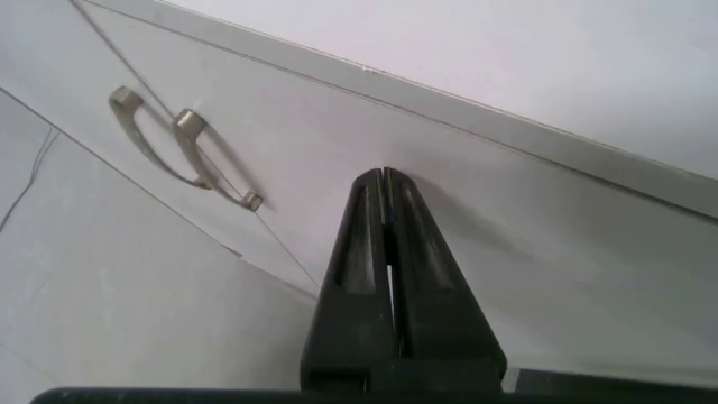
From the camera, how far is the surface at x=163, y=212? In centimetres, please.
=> approx. 91.3 cm
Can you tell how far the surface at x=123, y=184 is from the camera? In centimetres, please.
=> approx. 95.2 cm
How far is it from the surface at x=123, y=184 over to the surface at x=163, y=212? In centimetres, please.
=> approx. 14.9 cm
